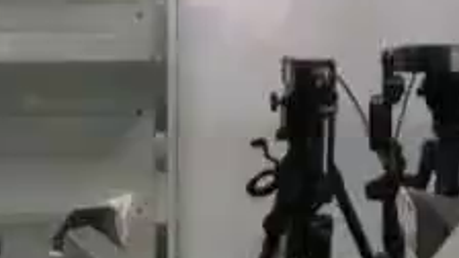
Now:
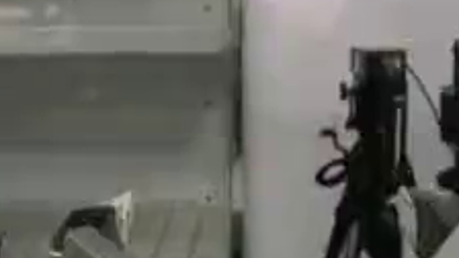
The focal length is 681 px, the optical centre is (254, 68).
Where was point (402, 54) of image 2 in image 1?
[331, 64]
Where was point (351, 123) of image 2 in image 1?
[281, 133]
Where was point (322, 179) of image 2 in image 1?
[253, 189]
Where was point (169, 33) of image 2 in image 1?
[93, 42]
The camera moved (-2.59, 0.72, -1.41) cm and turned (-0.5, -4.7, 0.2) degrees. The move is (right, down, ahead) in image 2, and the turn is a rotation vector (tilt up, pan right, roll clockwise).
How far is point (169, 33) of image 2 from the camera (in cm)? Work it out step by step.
Match in image 1: (93, 42)
Lens distortion: small
Corrected for the turn = (93, 42) rotated by (0.5, 4.7, -0.2) degrees = (151, 37)
Shift in x = 151 - 169 = -18 px
Pixels from centre = 151 - 254 = -103 px
Depth = (focal length * move right - pixels from centre * move ahead) / shift = (681 * (-2.59) - (-103) * (-1.41)) / (-18) = (-1763.79 - 145.23) / (-18) = -1909.02 / (-18) = 106.1 cm
